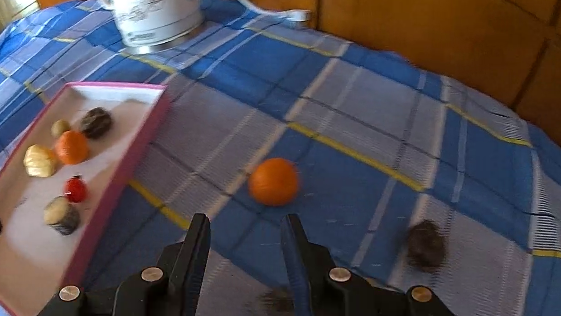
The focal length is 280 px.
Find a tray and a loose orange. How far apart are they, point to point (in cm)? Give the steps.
Tray: at (142, 139), depth ≈ 28.1 cm
Loose orange: at (273, 182), depth ≈ 22.7 cm
Difference in the image plane ≈ 13.6 cm
Depth difference = 28.1 - 22.7 = 5.4 cm
Distance = √(difference in the image plane² + depth difference²) = √(13.6² + 5.4²) = 14.6 cm
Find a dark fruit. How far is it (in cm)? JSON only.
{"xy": [426, 245], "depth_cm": 18.1}
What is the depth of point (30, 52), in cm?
55.6
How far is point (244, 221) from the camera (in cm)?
23.8
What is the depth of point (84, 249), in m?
0.200
